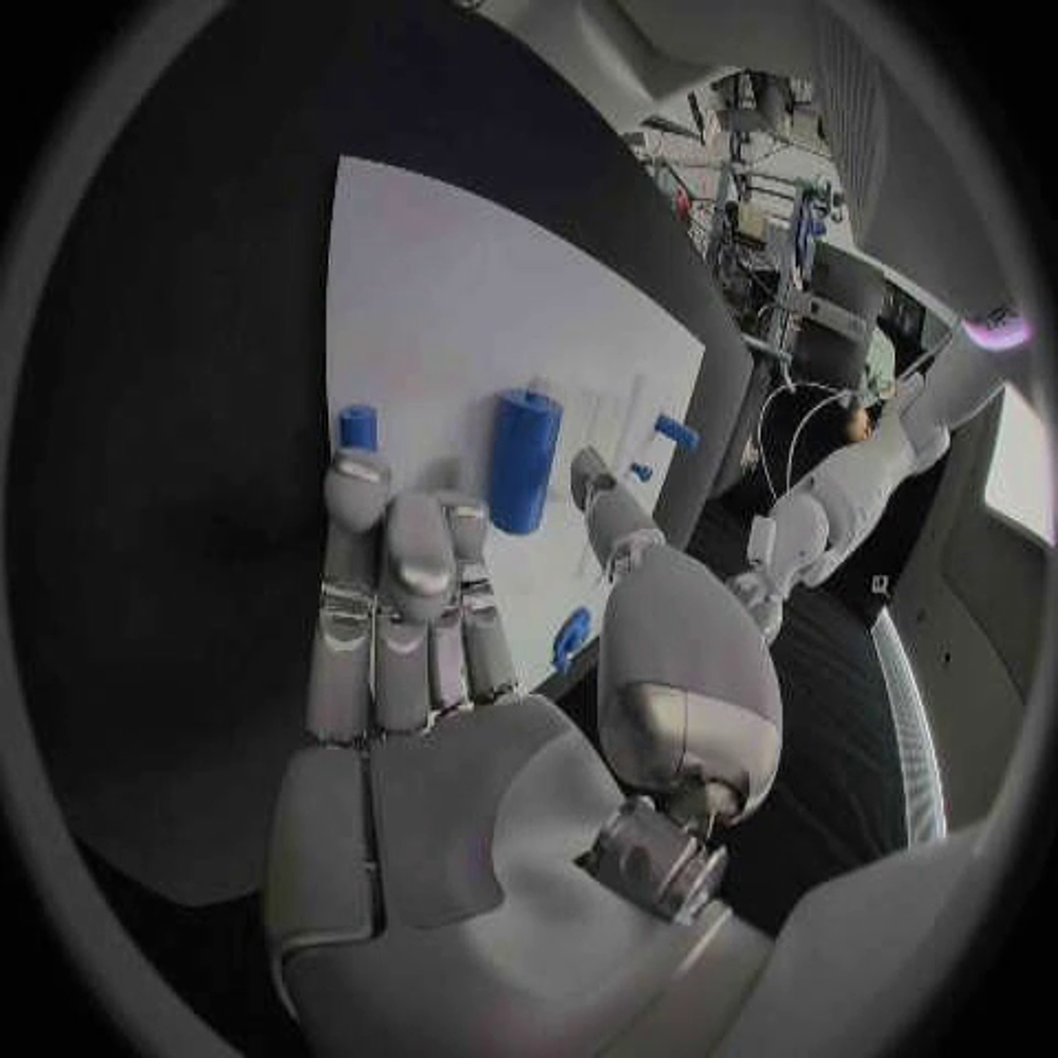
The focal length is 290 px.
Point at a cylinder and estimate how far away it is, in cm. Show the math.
Position in the image: (527, 461)
Edges: (491, 458), (552, 465)
Span in the image = √((552 - 491)² + (465 - 458)²) = 61 px
Actual span ≈ 3.2 cm
Depth = focal length · actual span / span in the image = 290 · 3.2 / 61 = 15.2 cm
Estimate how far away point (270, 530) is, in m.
0.104
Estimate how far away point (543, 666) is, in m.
0.363
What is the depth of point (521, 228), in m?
0.118
